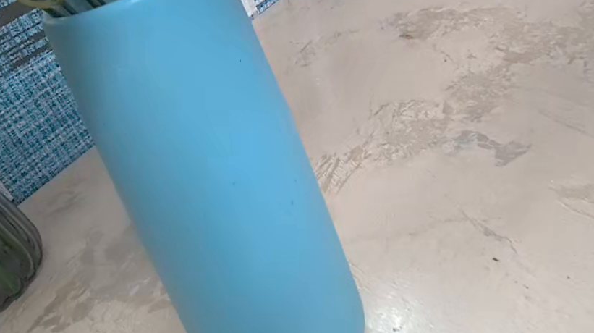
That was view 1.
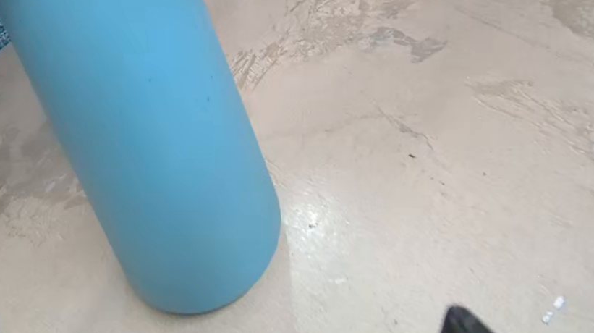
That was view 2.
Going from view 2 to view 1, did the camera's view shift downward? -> no
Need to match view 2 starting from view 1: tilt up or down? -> down
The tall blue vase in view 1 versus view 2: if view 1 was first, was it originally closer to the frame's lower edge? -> yes
